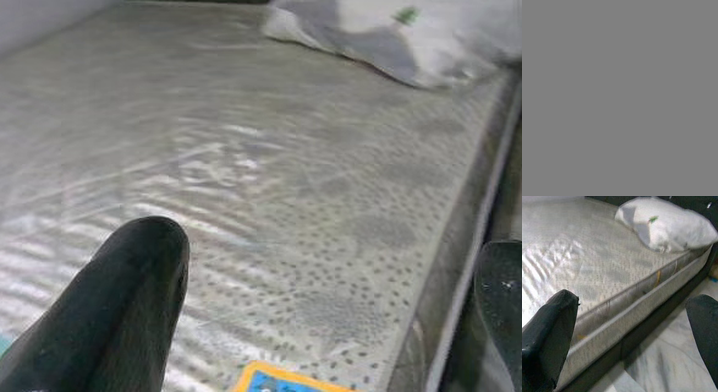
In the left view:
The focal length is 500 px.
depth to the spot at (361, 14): 108.6 cm
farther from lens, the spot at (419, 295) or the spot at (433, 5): the spot at (433, 5)
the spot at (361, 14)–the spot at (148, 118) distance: 50.7 cm
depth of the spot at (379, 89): 103.2 cm
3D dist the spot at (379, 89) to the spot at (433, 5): 19.2 cm
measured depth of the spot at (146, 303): 7.9 cm
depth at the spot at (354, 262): 63.1 cm
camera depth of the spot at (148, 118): 105.9 cm
